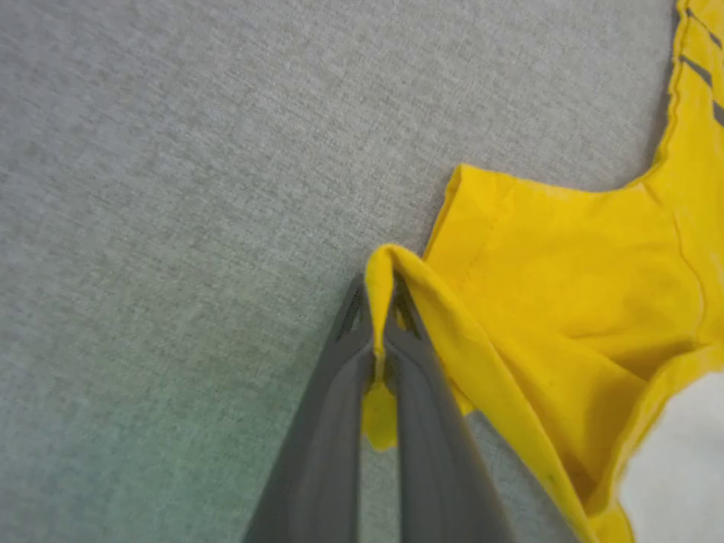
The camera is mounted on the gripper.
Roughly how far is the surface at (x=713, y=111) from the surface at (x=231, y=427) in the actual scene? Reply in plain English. The straight-line distance between the surface at (x=713, y=111) and the surface at (x=231, y=427) is 8.5 inches.
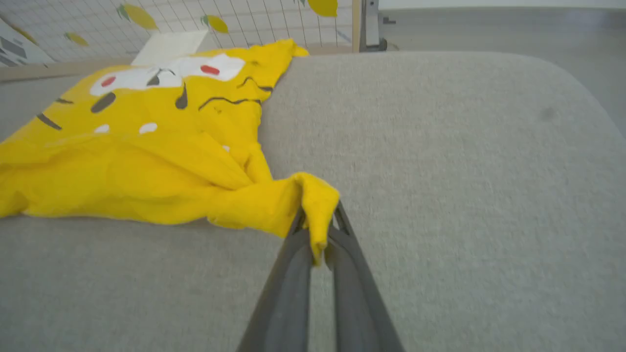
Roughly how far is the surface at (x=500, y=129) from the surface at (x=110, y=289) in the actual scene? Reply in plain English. The straight-line distance between the surface at (x=500, y=129) and the surface at (x=110, y=289) is 13.8 inches.
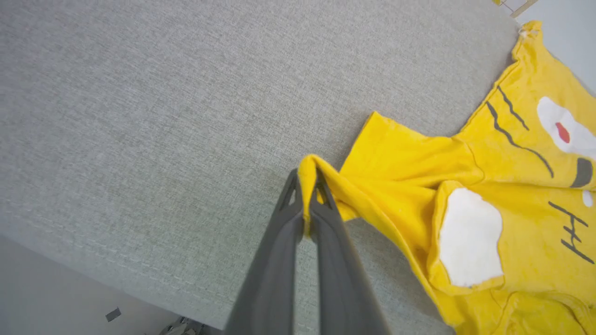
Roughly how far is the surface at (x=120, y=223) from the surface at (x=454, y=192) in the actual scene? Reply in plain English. The straight-line distance between the surface at (x=120, y=223) and the surface at (x=454, y=192) is 8.6 inches.
